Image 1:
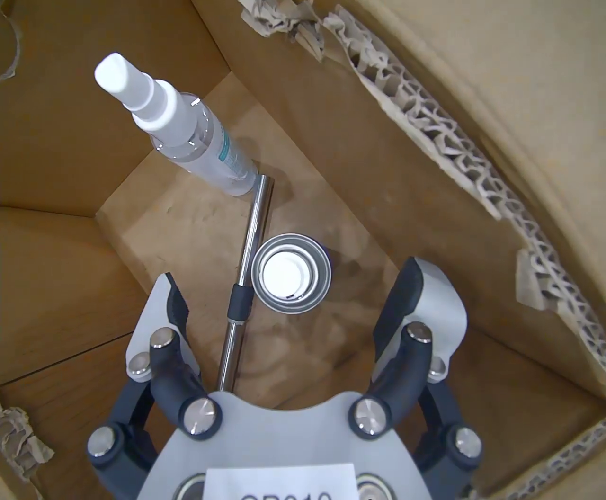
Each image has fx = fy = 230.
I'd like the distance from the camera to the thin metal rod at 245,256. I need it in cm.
21.0
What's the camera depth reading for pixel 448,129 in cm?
5.4
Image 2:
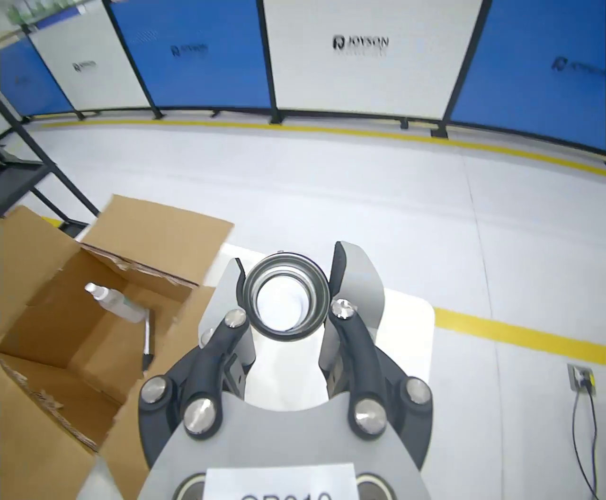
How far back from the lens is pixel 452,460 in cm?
75.6
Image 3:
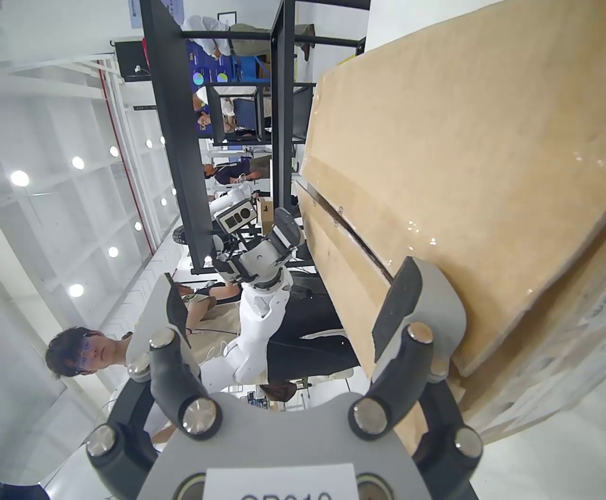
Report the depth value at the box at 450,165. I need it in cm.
8.8
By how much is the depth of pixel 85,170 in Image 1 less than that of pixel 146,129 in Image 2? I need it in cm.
223.5
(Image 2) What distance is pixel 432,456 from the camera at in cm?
77.0
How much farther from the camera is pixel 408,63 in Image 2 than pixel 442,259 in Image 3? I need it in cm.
148.8
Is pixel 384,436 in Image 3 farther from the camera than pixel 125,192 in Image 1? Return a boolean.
False
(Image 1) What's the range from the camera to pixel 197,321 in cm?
23.3
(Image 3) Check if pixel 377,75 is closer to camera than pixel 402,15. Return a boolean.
True
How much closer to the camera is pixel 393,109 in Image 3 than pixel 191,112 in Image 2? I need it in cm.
242.2
